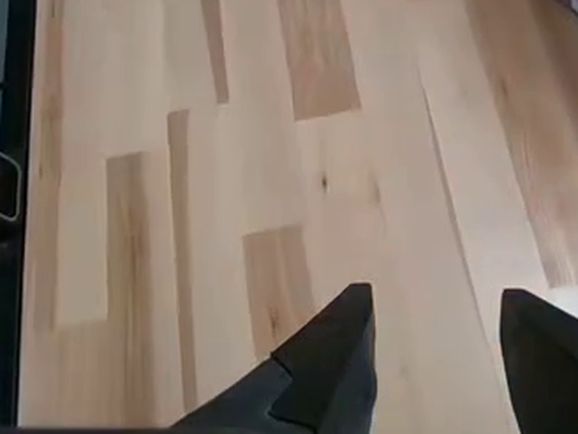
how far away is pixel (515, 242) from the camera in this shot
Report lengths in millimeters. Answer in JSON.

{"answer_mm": 329}

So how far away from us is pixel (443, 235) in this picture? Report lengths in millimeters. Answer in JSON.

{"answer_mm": 341}

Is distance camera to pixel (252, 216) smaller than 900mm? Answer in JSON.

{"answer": true}

